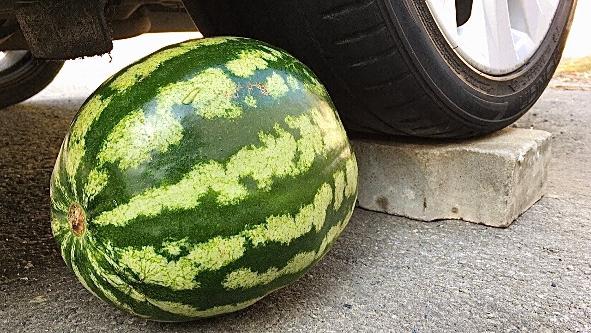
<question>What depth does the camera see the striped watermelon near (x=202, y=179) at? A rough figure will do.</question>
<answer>773 mm</answer>
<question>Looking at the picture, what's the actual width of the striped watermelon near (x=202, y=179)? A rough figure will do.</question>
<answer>247 mm</answer>
